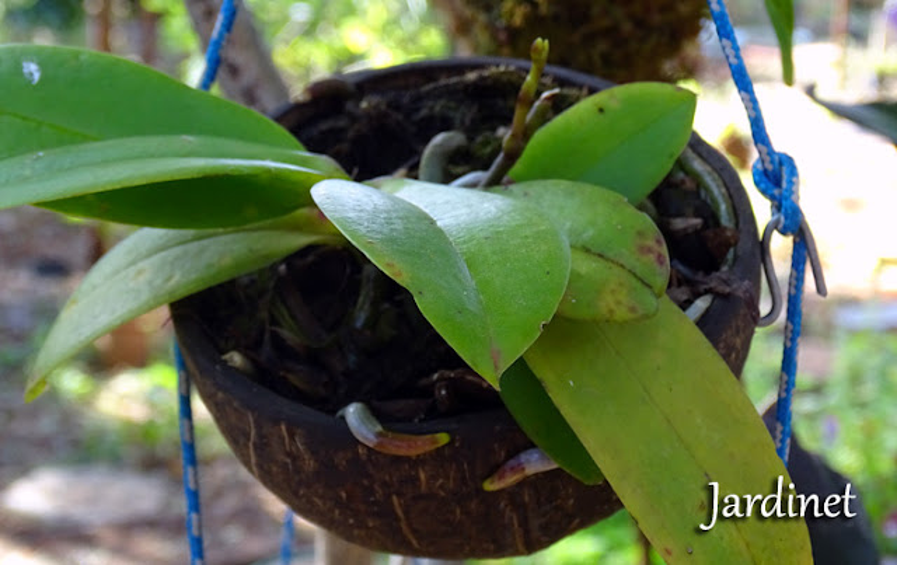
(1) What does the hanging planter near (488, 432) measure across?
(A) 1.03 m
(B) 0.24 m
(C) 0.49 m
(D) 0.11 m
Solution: (D)
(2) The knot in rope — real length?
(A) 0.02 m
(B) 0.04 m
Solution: (A)
